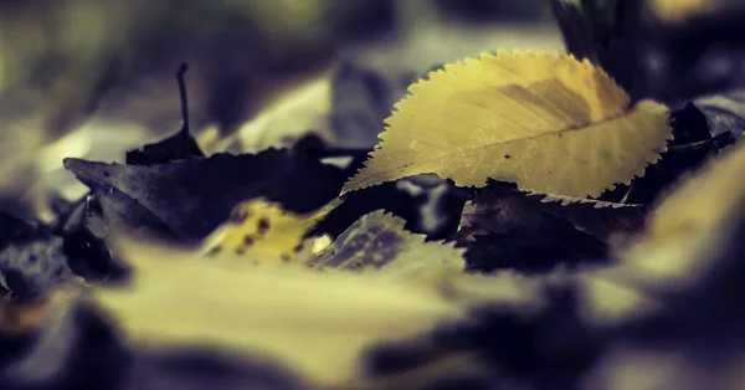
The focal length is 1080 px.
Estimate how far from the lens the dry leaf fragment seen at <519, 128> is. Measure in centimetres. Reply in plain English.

The estimated depth of the dry leaf fragment seen at <519, 128> from the camera is 19.9 centimetres.

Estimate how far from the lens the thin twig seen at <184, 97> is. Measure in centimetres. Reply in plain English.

The estimated depth of the thin twig seen at <184, 97> from the camera is 22.5 centimetres.

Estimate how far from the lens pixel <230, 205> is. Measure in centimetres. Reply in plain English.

The estimated depth of pixel <230, 205> from the camera is 20.6 centimetres.

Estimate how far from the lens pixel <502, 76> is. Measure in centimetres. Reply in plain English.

The estimated depth of pixel <502, 76> from the camera is 20.7 centimetres.

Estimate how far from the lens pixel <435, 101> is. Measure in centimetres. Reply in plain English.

The estimated depth of pixel <435, 101> from the camera is 20.4 centimetres.

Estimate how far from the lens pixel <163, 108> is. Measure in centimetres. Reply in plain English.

The estimated depth of pixel <163, 108> from the camera is 26.9 centimetres.

